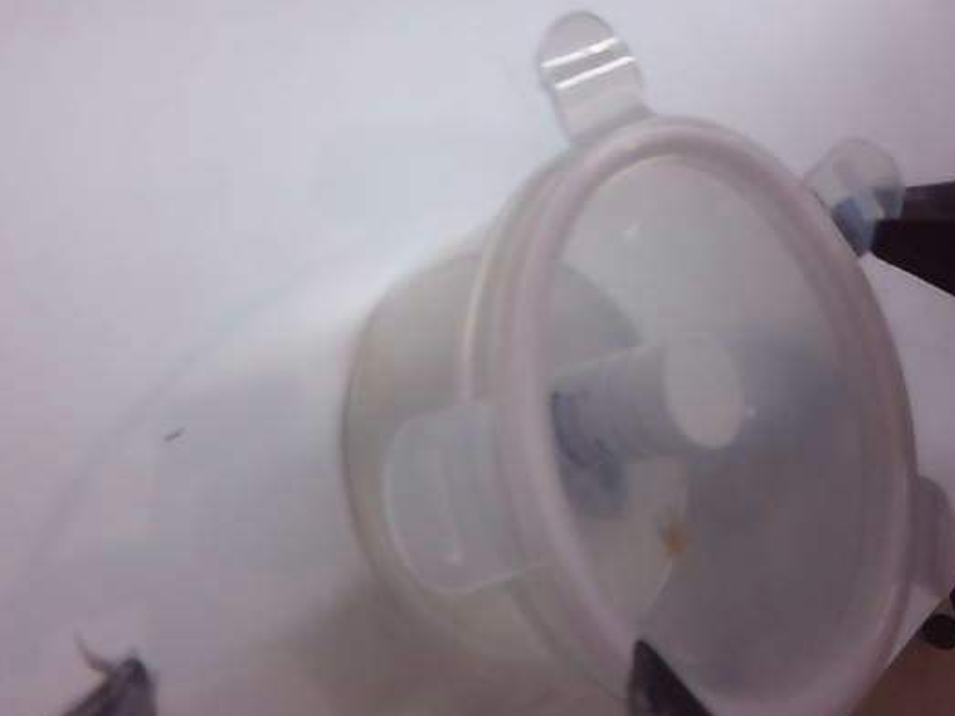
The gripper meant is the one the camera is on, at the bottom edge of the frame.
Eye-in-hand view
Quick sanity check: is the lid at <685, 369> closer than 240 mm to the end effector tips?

yes

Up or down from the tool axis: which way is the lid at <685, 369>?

down

